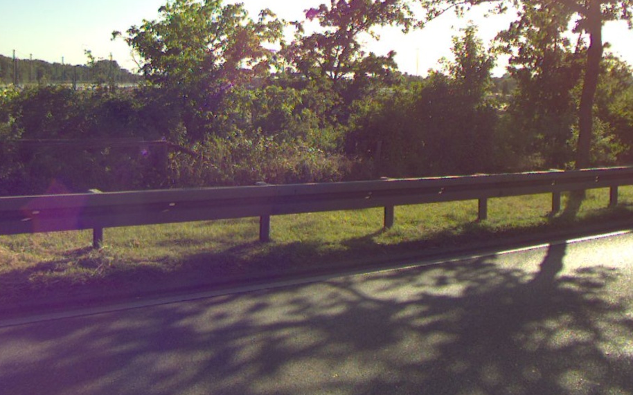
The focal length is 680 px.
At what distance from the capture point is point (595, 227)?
1046cm

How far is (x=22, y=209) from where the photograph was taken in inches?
211

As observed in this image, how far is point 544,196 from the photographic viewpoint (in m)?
12.4

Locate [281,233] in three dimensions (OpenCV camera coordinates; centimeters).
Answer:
(-40, 38, 778)

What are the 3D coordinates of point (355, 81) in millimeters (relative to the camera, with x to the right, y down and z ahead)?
(1251, -3666, 22752)

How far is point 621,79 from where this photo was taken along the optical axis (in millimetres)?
29535

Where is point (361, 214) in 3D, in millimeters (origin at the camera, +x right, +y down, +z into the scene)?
(559, 206, 9338)

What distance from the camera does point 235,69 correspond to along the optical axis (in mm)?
14928

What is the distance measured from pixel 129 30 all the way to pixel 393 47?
10.6 meters

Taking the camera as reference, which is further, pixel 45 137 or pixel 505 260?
pixel 45 137

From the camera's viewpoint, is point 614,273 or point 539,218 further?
point 539,218

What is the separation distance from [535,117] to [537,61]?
194cm

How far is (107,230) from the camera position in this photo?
23.0 ft

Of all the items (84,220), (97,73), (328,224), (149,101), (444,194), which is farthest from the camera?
(149,101)

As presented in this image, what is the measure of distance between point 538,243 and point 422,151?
7.53 m

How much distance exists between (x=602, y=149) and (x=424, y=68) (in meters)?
7.72

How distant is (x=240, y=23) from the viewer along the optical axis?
1314 cm

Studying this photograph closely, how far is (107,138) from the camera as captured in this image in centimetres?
1018

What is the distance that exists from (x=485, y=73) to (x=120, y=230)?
40.2 feet

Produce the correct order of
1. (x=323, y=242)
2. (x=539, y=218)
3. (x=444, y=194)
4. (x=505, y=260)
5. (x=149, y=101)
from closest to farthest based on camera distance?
(x=323, y=242), (x=505, y=260), (x=444, y=194), (x=539, y=218), (x=149, y=101)

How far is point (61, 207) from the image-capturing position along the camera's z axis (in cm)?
567

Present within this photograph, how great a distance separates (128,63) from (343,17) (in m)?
8.26

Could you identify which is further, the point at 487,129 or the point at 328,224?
the point at 487,129
